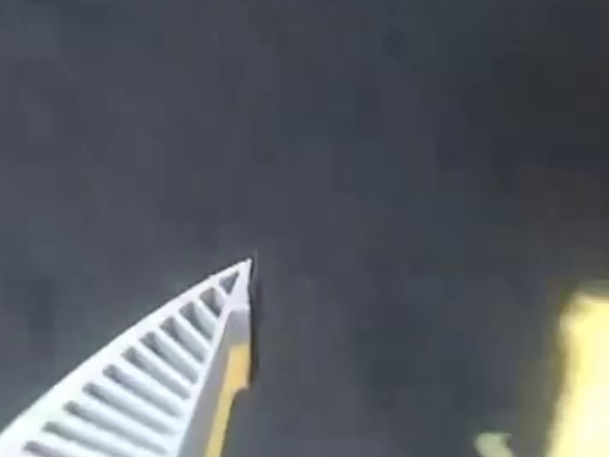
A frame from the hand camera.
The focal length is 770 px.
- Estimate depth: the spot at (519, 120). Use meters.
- Its depth is about 0.210 meters.
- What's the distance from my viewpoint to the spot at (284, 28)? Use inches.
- Looks like 8.4 inches.
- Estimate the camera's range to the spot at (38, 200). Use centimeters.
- I'd say 22.7 centimeters.
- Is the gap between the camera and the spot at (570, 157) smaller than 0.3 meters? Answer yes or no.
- Yes
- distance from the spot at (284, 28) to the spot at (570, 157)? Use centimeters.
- It comes to 8.7 centimeters.
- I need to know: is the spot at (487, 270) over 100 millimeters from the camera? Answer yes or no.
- Yes
